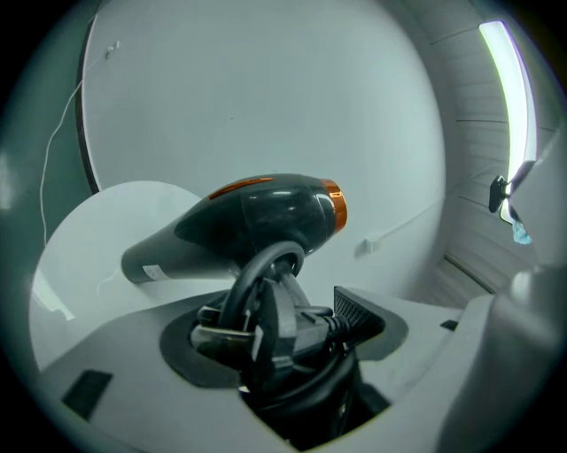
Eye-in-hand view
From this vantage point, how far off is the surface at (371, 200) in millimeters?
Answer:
It's roughly 586 millimetres from the lens.
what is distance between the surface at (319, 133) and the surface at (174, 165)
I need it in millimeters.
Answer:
About 573 millimetres, straight-line.
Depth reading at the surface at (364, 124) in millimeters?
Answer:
444 millimetres from the camera.
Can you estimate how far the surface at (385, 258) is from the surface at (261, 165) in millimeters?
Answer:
948 millimetres
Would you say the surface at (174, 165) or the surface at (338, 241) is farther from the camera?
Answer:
That would be the surface at (338, 241).
